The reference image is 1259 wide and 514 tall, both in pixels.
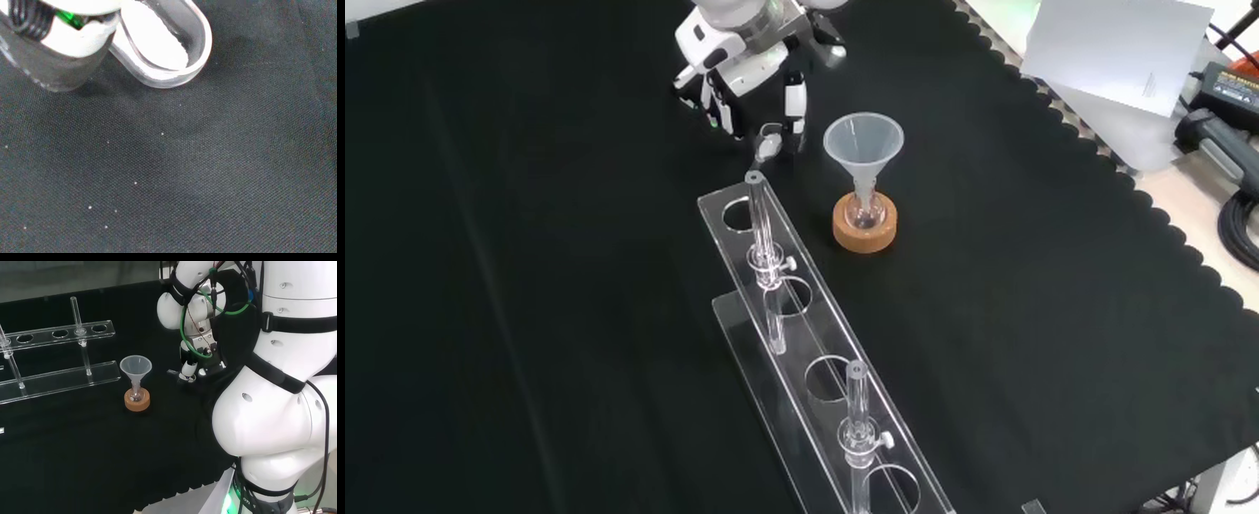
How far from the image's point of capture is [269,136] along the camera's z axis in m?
0.127

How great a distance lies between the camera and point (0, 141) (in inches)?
4.42

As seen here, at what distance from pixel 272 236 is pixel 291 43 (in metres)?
0.091

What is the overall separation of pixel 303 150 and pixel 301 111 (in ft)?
0.059

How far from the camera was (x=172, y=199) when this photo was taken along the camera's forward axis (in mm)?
110

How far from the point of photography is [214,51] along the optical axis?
0.144m

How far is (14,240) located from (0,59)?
0.231 ft

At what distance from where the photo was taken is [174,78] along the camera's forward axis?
4.99 inches

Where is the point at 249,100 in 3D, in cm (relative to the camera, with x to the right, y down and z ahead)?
(3.3, -1.1, 13.4)

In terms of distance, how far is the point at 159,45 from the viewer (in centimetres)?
13.9

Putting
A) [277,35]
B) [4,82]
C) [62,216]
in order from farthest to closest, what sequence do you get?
1. [277,35]
2. [4,82]
3. [62,216]

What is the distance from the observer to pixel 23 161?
0.361 feet

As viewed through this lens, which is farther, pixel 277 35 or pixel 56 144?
pixel 277 35

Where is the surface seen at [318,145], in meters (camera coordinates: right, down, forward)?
(0.059, 0.007, 0.128)

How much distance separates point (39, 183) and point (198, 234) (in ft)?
0.180

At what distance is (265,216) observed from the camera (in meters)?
0.112

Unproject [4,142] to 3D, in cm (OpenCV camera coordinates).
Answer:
(-5.7, 0.5, 11.2)

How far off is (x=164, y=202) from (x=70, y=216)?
0.101ft

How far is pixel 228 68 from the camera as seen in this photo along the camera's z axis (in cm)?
14.1

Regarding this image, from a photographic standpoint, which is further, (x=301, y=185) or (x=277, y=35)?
(x=277, y=35)

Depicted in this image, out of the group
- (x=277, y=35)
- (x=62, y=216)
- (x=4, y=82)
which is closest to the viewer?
(x=62, y=216)

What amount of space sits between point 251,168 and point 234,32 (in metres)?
0.067

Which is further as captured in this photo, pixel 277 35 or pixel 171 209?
pixel 277 35
